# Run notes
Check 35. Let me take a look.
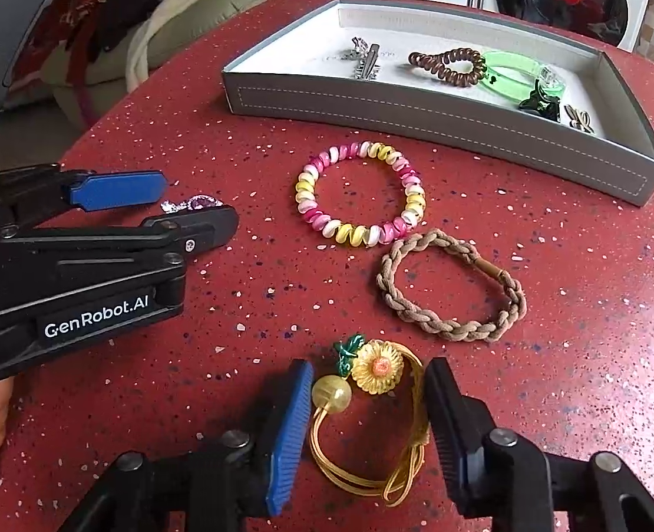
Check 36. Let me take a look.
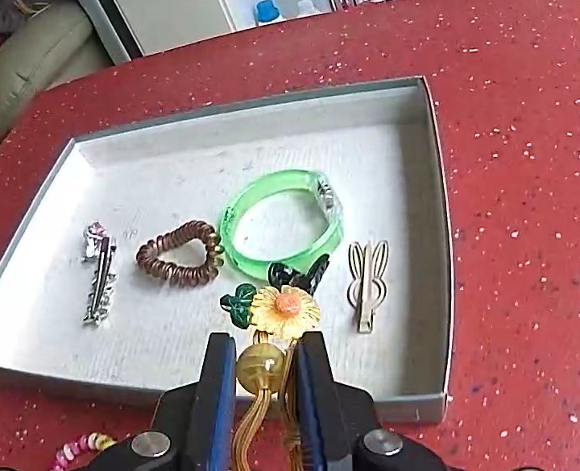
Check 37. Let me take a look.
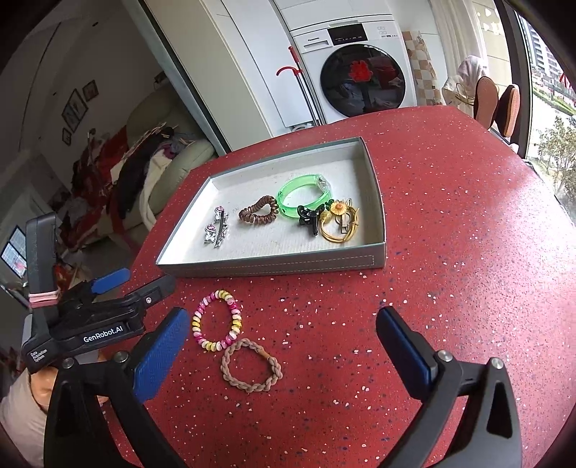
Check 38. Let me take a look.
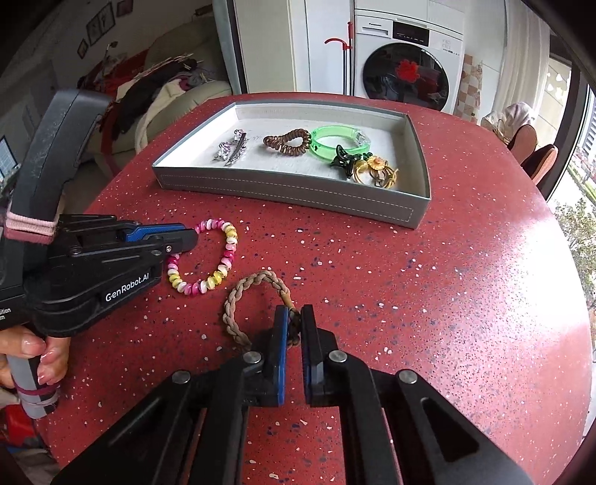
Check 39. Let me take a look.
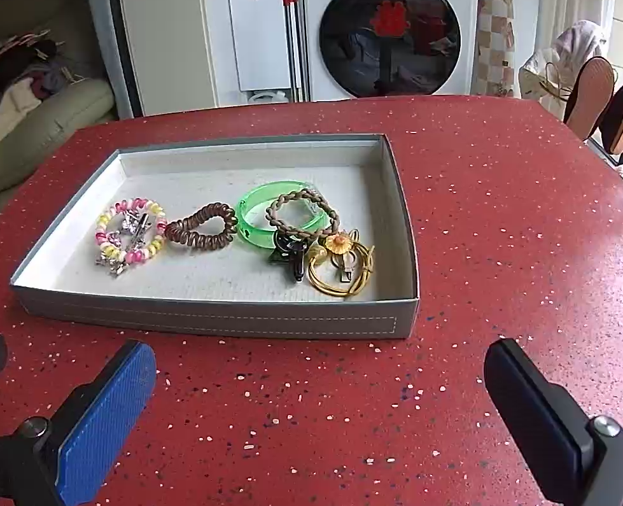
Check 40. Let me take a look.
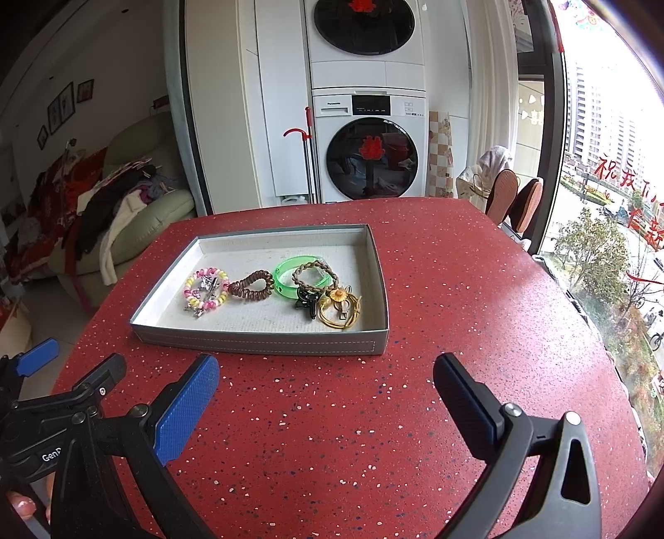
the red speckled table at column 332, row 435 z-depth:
7 inches
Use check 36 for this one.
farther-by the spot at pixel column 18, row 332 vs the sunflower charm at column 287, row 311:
7 inches
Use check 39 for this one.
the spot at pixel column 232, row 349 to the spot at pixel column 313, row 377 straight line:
2 inches
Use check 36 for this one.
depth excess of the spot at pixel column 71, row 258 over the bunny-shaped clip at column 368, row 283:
3 inches
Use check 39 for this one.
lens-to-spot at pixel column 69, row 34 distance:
44 inches
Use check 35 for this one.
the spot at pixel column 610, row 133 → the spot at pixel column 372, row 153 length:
8 inches
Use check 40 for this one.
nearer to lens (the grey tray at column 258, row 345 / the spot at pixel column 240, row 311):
the grey tray at column 258, row 345
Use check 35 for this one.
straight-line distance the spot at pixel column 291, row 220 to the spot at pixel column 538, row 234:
5 inches
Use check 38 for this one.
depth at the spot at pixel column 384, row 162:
9 inches
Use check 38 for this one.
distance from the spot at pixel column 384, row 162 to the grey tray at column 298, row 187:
5 inches
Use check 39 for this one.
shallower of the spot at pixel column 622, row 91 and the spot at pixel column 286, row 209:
the spot at pixel column 286, row 209
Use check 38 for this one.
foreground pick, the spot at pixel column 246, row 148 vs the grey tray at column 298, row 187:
the grey tray at column 298, row 187
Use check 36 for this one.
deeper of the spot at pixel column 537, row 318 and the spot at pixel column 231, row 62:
the spot at pixel column 231, row 62
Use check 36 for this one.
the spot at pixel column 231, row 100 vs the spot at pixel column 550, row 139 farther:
the spot at pixel column 231, row 100
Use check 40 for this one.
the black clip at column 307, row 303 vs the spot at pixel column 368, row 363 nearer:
the spot at pixel column 368, row 363
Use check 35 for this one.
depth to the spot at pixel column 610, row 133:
8 inches
